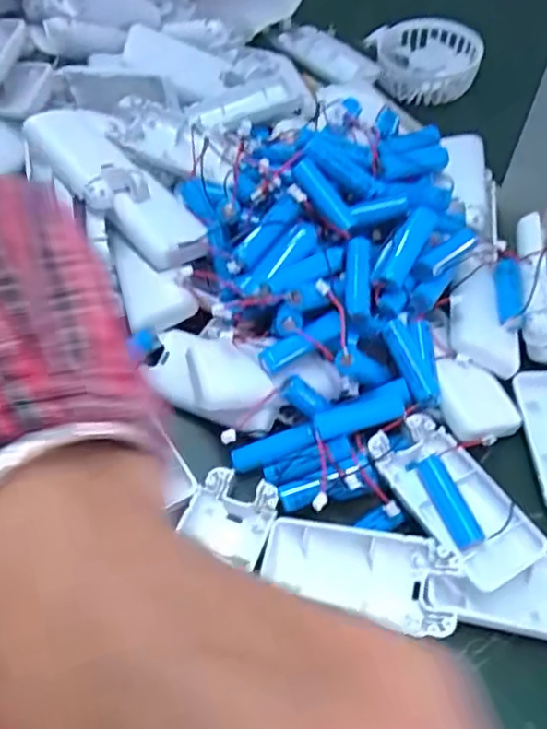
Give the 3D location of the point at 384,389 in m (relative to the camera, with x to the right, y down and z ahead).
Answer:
(0.061, 0.014, 0.358)

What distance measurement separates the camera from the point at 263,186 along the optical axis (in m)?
0.380

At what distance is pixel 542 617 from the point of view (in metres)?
0.307

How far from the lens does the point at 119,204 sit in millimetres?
417

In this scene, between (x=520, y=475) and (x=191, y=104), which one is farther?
(x=191, y=104)

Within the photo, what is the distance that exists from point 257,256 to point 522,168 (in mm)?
183

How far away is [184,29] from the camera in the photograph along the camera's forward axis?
0.517 meters

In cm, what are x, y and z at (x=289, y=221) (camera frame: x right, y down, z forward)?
(0.9, -8.0, 37.5)

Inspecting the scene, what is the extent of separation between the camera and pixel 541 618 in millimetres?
306

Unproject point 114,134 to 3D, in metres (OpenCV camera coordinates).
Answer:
(-0.105, -0.152, 0.439)

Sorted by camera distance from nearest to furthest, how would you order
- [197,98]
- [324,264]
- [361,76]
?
[324,264] → [197,98] → [361,76]

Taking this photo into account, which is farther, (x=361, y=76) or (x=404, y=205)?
(x=361, y=76)

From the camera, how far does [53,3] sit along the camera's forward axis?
0.484m

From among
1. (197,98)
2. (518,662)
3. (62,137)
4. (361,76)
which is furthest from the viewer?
(361,76)

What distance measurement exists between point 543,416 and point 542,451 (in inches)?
1.04

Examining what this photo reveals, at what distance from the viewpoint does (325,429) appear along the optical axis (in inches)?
13.32

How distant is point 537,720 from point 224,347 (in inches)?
9.41

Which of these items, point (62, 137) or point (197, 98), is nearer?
point (62, 137)

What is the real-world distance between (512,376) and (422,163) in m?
0.141

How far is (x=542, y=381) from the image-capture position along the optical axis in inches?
15.17

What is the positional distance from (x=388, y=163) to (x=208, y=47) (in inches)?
7.97

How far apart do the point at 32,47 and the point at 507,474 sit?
0.451m

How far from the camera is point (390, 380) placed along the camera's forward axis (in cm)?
36.4
